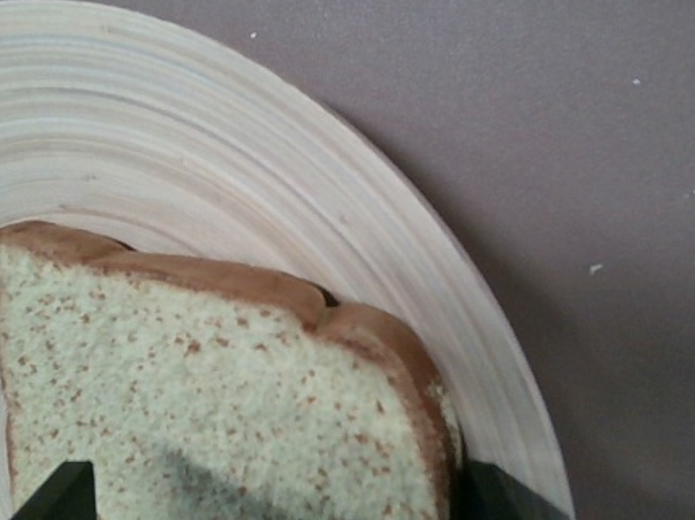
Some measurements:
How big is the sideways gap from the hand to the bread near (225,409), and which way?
It comes to 1.5 cm to the left.

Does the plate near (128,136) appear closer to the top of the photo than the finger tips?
Yes.

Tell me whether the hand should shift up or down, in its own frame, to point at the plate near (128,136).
Move the gripper up.

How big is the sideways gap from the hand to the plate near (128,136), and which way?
It comes to 4.1 cm to the left.

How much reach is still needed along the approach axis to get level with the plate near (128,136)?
Approximately 1.2 cm.

